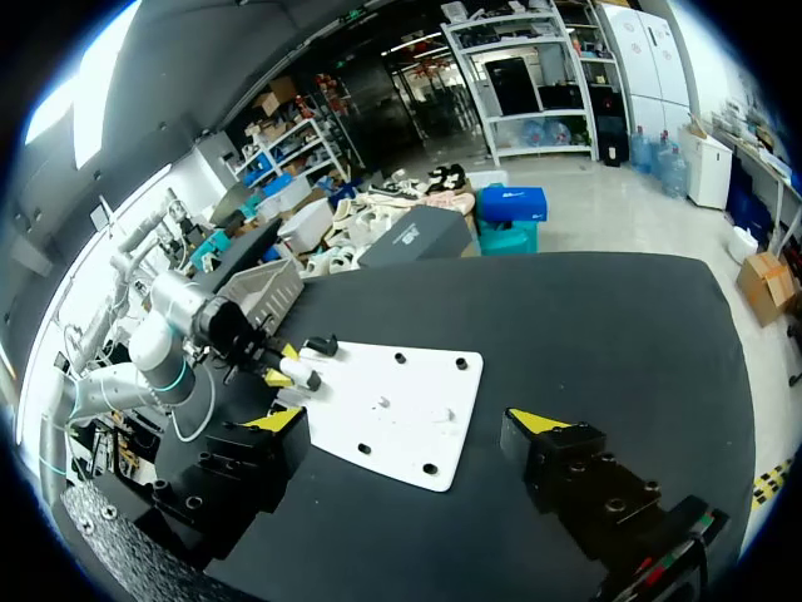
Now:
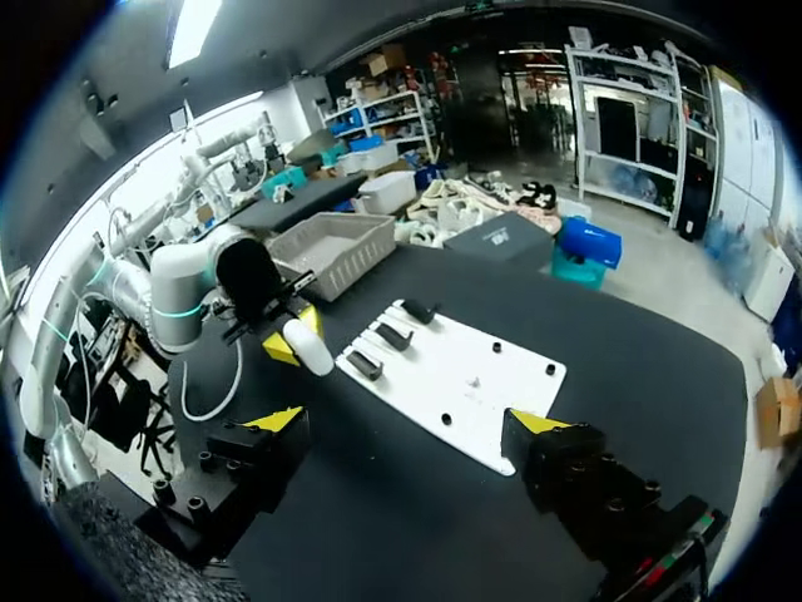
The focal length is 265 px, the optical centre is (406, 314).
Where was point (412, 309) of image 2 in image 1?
[316, 345]
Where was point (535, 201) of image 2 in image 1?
[444, 185]
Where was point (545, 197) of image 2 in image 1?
[453, 178]
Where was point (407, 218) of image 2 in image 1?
[327, 247]
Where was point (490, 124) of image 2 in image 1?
[393, 126]
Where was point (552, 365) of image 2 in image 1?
[461, 358]
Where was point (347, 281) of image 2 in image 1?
hidden
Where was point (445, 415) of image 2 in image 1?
[361, 445]
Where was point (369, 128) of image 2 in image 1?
[278, 168]
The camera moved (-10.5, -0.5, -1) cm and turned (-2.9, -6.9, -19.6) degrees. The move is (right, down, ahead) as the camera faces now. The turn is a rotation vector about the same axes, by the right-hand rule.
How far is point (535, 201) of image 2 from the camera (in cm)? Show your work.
In image 1: (444, 185)
Lens distortion: too large to triangulate
Depth ≈ 108.9 cm
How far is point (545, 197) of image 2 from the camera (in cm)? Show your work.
In image 1: (453, 178)
Lens distortion: too large to triangulate
Depth ≈ 107.4 cm
